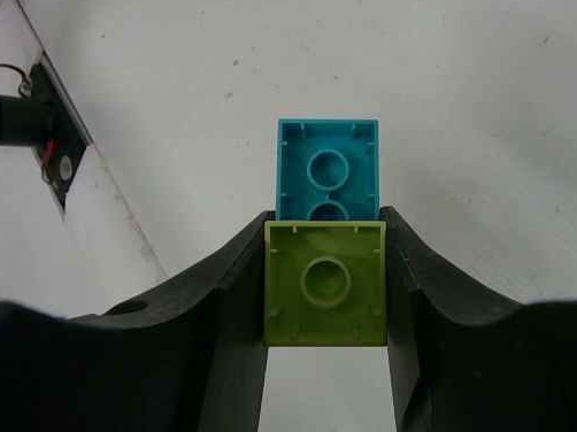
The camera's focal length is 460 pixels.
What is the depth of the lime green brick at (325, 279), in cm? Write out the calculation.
Real size ≈ 3.1 cm
Endpoints: (325, 222), (325, 345)
Size in pixels = 345 - 222 = 123 px
Distance = focal length * real size / size in pixels = 460 * 3.1 / 123 = 11.6 cm
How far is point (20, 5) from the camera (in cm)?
67.8
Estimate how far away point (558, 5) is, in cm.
22.7
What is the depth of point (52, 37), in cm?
60.2
